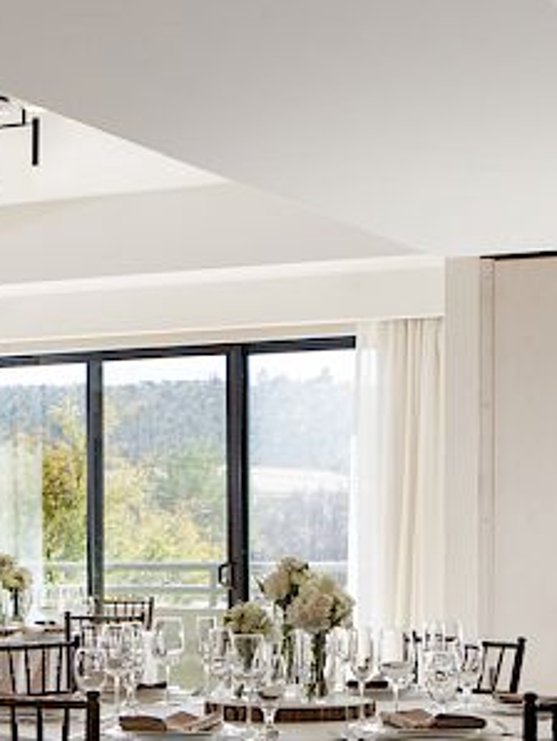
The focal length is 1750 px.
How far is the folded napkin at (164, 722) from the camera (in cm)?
465.2
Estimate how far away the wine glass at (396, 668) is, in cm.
551.4
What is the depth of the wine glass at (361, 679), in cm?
528.1
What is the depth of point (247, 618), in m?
5.24
